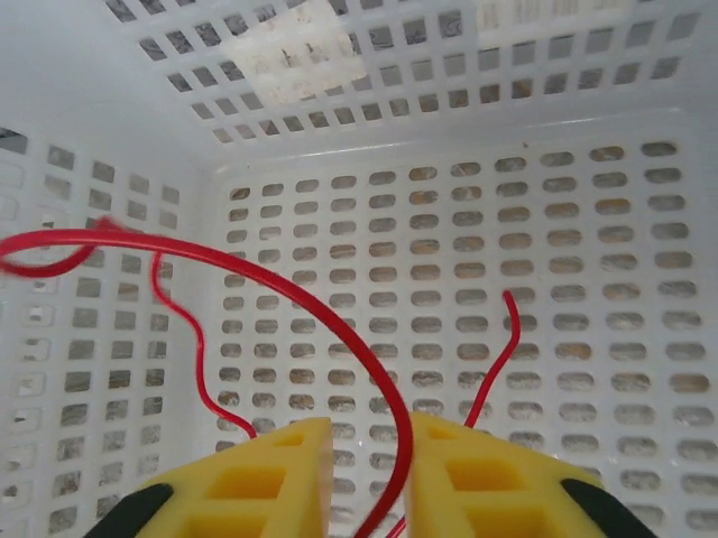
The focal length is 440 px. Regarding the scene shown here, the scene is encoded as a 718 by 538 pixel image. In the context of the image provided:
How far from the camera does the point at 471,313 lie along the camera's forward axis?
0.151m

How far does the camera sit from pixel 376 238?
16.6 centimetres

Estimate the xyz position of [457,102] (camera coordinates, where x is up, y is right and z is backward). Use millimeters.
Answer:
(59, 34, -153)

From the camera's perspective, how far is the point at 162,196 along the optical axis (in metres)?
0.175

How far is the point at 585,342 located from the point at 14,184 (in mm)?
184

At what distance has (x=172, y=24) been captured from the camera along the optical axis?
0.434 feet

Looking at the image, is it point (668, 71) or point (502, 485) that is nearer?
point (502, 485)

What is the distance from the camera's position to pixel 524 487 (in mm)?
65

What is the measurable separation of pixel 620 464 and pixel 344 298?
0.103 metres

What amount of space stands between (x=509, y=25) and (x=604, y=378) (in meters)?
0.111

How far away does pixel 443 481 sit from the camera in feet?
0.211

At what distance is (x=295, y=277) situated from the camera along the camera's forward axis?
0.568 ft

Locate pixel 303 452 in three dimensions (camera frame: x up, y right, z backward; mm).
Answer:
(-31, -10, -74)

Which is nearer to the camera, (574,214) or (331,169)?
(574,214)

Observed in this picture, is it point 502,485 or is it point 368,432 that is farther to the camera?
point 368,432

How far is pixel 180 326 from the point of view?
177mm

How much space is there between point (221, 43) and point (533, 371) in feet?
0.479
